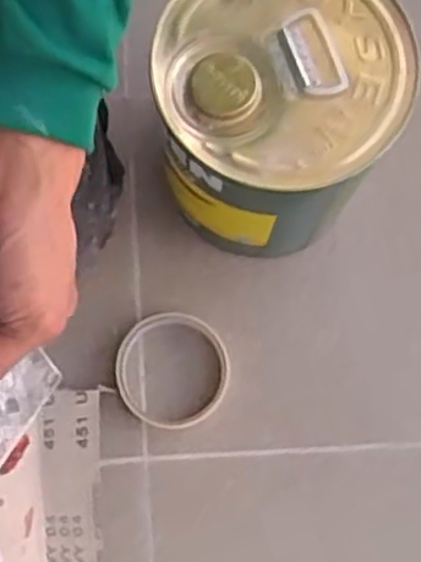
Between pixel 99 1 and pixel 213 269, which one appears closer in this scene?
pixel 99 1

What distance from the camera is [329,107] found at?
0.506 m

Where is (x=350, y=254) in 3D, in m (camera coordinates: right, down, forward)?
(0.110, -0.022, 0.674)

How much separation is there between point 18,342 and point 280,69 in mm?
235

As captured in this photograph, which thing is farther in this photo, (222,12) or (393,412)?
(393,412)

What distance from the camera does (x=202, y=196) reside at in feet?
1.866

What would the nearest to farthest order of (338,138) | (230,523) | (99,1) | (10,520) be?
(99,1)
(338,138)
(10,520)
(230,523)

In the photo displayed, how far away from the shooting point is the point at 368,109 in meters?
0.502

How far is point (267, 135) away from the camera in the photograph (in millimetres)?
503

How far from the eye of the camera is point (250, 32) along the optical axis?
1.701 ft

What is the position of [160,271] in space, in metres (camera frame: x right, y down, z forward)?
(-0.040, -0.008, 0.686)

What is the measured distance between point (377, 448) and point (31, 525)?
0.874 feet

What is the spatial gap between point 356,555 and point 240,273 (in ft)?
0.782

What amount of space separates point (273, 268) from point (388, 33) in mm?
229

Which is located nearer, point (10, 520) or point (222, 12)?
point (222, 12)

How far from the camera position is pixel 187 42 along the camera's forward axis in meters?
0.514

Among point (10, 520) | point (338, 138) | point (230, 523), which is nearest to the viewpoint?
point (338, 138)

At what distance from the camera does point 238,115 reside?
506 mm

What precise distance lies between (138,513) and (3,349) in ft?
0.914

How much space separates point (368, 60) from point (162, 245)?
24.9 cm

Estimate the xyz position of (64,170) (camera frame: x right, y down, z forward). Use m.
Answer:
(-0.071, -0.054, 0.403)

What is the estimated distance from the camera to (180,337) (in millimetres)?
673

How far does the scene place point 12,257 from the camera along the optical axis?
1.305 ft
